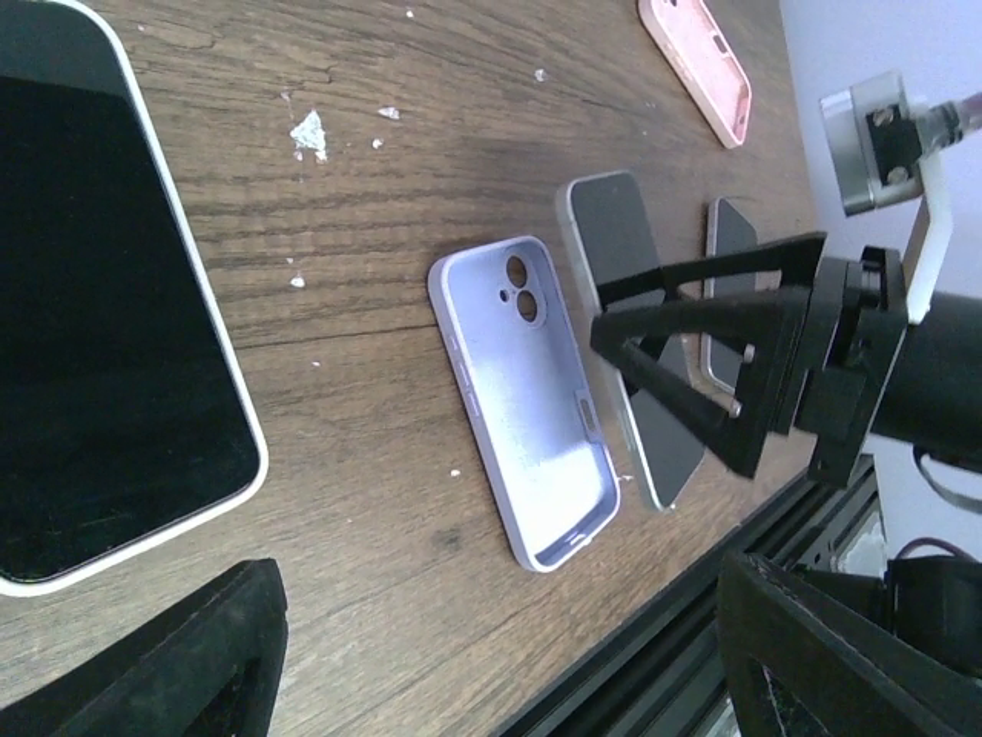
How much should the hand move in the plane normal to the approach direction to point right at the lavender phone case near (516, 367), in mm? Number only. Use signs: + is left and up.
[-8, -48]
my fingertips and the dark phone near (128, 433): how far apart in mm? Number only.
125
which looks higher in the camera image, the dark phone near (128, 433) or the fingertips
the dark phone near (128, 433)
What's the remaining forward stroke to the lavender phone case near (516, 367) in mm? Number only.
192
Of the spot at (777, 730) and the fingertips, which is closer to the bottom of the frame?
the spot at (777, 730)
